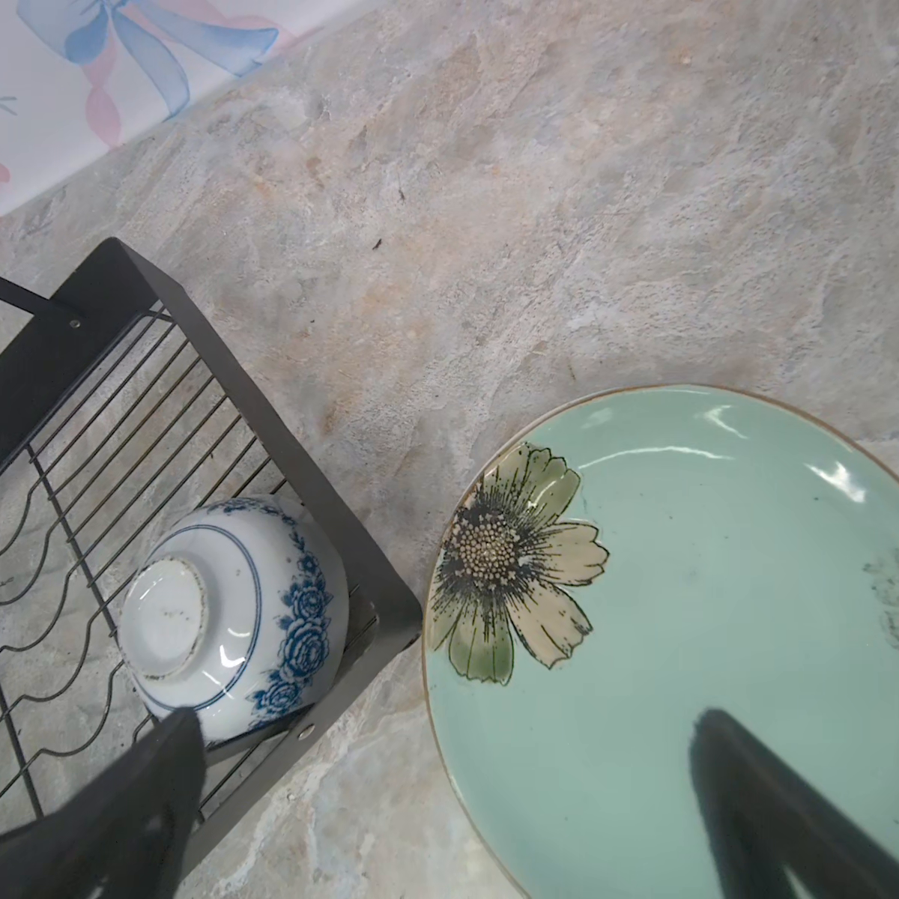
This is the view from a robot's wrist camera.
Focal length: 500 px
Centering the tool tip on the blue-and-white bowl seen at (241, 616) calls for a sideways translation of 3 inches left.
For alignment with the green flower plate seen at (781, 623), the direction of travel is right.
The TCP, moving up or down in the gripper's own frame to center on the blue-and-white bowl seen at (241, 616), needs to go 2 inches down.
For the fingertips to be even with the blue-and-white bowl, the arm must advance 4 inches.
